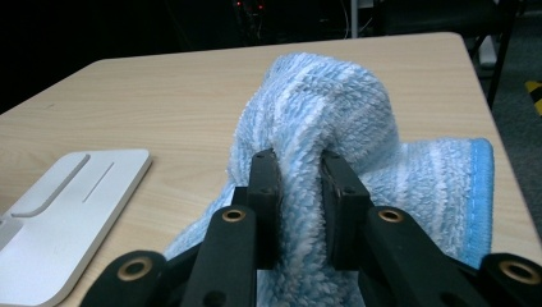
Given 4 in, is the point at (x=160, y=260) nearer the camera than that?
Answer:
Yes.
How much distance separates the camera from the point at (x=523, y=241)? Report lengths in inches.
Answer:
6.8
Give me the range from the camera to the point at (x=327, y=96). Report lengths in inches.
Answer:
4.1
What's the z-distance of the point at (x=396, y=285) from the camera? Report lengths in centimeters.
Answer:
5.3
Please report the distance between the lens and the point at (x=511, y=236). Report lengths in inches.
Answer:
6.9
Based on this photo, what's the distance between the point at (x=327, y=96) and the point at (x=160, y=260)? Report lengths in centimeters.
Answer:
7.7
